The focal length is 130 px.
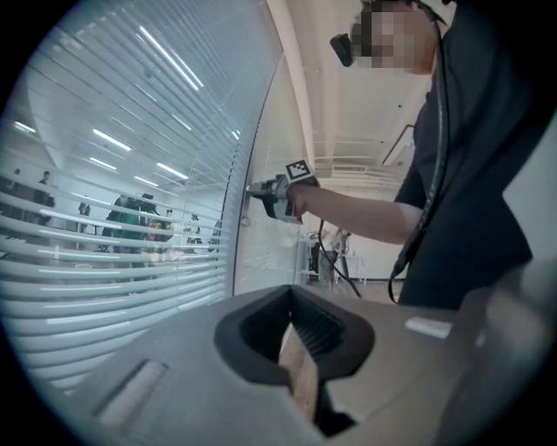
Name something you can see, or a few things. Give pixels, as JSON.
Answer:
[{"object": "glass", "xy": [131, 222]}]

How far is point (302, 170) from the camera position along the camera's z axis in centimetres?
31.3

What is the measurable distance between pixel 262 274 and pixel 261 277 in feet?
0.044

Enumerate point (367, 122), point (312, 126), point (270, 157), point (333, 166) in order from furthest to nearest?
point (333, 166)
point (312, 126)
point (367, 122)
point (270, 157)

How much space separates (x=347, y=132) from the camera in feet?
7.728

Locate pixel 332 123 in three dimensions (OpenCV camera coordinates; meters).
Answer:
(0.998, -1.921, 2.146)

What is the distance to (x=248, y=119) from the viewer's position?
385 mm

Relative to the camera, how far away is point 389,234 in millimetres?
245

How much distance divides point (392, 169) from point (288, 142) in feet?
11.831

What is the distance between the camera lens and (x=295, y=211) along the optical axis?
31.6 centimetres

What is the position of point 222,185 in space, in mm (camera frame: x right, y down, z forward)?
(-155, -93, 319)

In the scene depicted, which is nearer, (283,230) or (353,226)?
(353,226)

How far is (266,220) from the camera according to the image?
23.40 inches

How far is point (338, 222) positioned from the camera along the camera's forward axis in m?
0.290

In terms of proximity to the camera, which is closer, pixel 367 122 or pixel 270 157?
pixel 270 157

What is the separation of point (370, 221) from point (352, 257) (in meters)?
3.437

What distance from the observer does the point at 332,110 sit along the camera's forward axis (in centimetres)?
186.3

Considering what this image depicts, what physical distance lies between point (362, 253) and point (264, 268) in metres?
3.408
